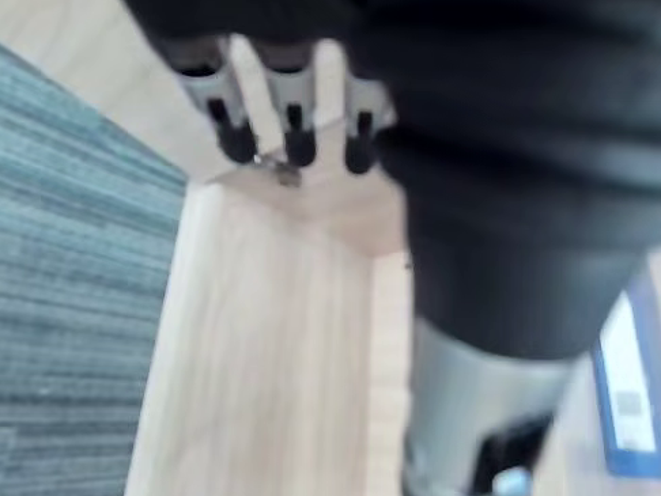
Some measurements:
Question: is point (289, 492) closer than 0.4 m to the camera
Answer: No.

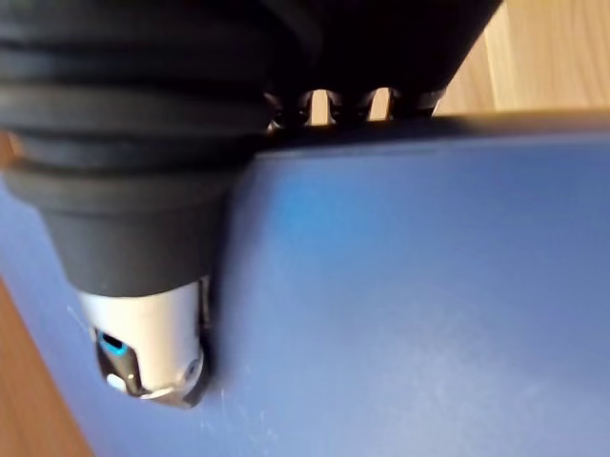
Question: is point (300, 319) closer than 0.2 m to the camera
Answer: Yes.

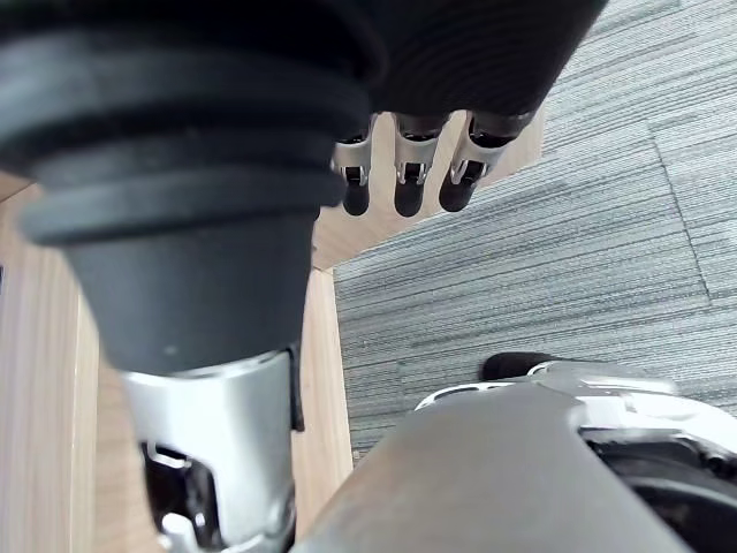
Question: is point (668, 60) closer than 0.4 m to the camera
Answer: No.

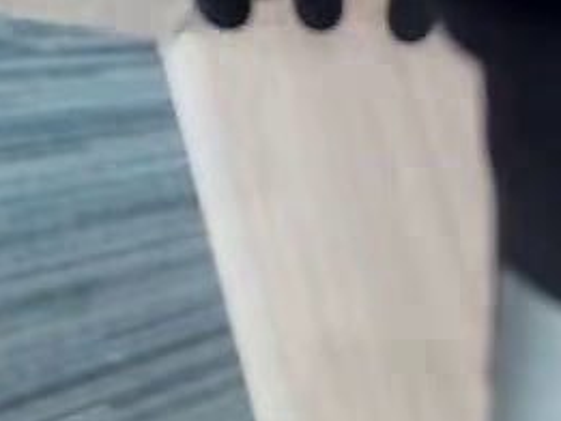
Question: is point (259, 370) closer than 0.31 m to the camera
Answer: No.

